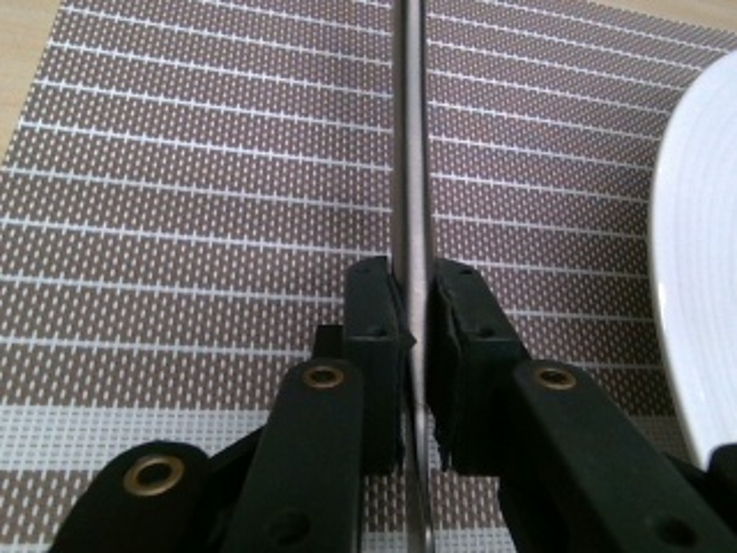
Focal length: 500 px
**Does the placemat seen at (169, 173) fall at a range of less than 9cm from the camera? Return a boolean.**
False

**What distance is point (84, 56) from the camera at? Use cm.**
Approximately 12.4cm.

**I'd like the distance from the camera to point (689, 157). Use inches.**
4.3in, roughly.

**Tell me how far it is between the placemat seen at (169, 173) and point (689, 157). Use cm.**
About 11.8cm.

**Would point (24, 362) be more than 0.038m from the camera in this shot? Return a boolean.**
True

